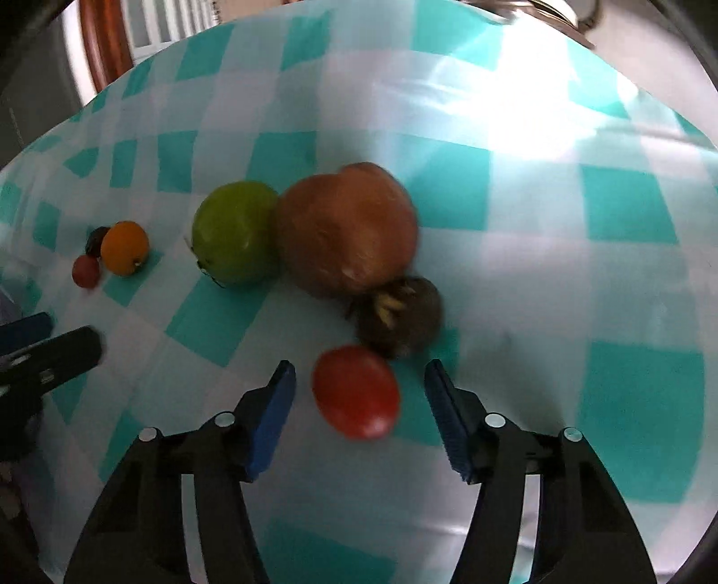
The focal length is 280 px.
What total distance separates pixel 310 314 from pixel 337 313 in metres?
0.02

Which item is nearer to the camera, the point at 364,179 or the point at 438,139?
the point at 364,179

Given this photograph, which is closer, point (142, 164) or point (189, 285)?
point (189, 285)

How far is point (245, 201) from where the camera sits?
144 mm

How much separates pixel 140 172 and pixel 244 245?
23.1cm

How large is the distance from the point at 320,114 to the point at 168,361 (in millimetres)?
199

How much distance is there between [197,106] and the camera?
7.12 inches

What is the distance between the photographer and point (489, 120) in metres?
0.14

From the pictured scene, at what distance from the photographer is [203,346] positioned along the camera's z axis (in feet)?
0.50

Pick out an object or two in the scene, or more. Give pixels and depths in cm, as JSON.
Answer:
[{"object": "green fruit", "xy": [235, 239], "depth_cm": 14.6}, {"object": "large red-brown fruit", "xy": [344, 228], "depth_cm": 12.4}, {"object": "dark tufted fruit", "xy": [399, 315], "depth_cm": 12.8}]

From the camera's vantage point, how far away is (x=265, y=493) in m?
0.10

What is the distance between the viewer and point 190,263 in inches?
7.50

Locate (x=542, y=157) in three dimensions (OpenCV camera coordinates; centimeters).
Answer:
(11.5, -8.9, 12.9)

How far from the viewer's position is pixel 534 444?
0.07 m

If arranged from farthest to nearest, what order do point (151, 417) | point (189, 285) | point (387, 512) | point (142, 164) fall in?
point (142, 164) → point (189, 285) → point (151, 417) → point (387, 512)

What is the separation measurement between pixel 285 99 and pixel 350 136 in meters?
0.07

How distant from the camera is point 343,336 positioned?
0.501ft

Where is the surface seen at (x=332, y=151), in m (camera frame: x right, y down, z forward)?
(-0.020, -0.102, 0.172)
